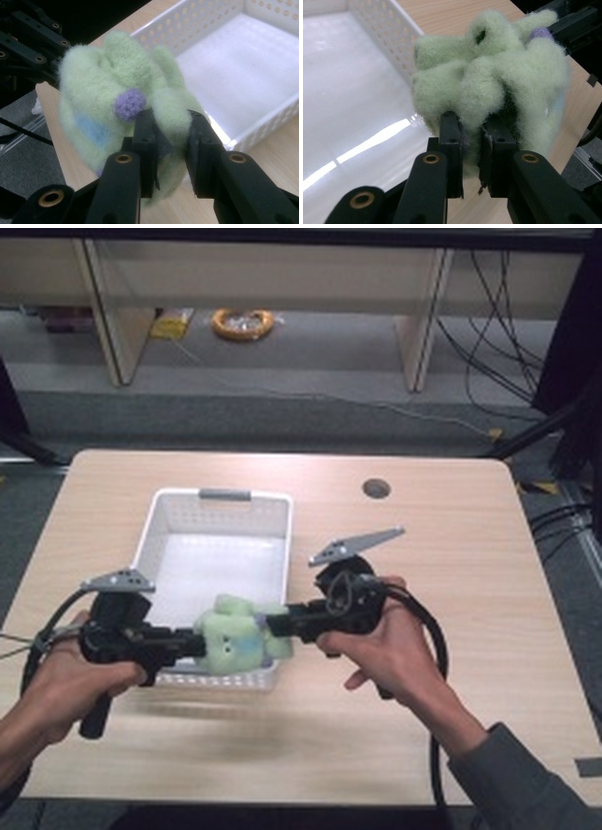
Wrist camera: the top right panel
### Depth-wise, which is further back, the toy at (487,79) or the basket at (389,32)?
the basket

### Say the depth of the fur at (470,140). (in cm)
9.2 centimeters

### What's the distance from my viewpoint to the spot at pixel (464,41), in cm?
10.5 centimeters

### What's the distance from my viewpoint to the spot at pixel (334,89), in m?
0.240 meters

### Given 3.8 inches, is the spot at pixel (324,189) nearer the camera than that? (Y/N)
N

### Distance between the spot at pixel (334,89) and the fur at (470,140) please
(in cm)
21.5 centimeters

